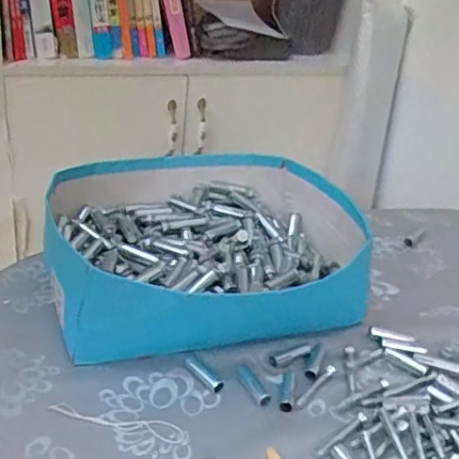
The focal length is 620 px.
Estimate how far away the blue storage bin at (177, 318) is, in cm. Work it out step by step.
Opposite edges: (47, 269), (370, 226)
True size ~ 32.7 cm
Size in pixels = sqrt((370 - 47)**2 + (269 - 226)**2) = 326 px
Depth = focal length * true size / size in pixels = 620 * 32.7 / 326 = 62.2 cm
